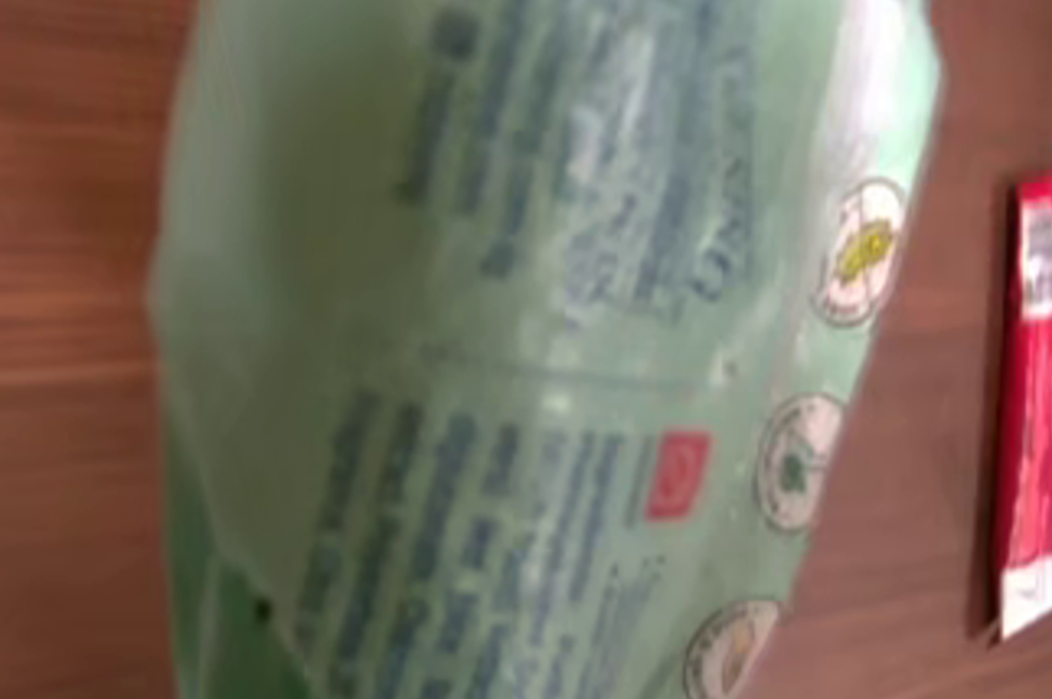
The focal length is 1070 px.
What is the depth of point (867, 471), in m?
0.30
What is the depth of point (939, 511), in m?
0.32
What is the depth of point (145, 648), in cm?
19.0
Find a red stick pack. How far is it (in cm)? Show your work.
Pixel: (1037, 449)
Opposite edges: (1030, 623), (1046, 179)
Size in pixels = √((1046 - 1030)² + (623 - 179)²) = 444 px
Actual size ≈ 14.6 cm
Depth = focal length × actual size / size in pixels = 1070 × 14.6 / 444 = 35.2 cm
